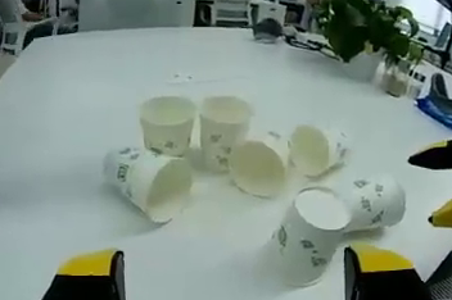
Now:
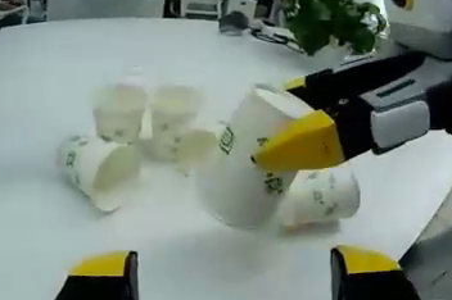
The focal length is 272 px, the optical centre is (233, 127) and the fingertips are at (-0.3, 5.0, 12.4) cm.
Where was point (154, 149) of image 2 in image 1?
[205, 160]
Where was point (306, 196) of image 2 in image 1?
[354, 205]
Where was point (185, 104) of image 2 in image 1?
[234, 115]
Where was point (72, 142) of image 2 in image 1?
[122, 155]
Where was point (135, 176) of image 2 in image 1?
[187, 188]
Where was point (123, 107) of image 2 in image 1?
[173, 119]
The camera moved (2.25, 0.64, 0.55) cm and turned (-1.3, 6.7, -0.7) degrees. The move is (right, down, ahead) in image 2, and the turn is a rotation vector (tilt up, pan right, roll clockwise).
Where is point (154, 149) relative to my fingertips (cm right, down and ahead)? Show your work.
In image 1: (205, 160)
Lens distortion: too large to triangulate
Depth ≈ 36.2 cm
Right of the camera ≈ -10.9 cm
Down from the camera ≈ 2.9 cm
From the fingertips = (right, down, depth) - fingertips = (-10.9, 2.9, 36.2) - (-0.3, 5.0, 12.4) = (-10.6, -2.1, 23.8) cm
Between the fingers? no
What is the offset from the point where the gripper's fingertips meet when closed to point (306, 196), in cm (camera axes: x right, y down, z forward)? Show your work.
In image 1: (354, 205)
Lens distortion: too large to triangulate
Depth ≈ 28.5 cm
Right of the camera ≈ 8.0 cm
Down from the camera ≈ 7.6 cm
From the fingertips = (right, down, depth) - fingertips = (8.0, 7.6, 28.5) - (-0.3, 5.0, 12.4) = (8.3, 2.6, 16.1) cm
Between the fingers? no
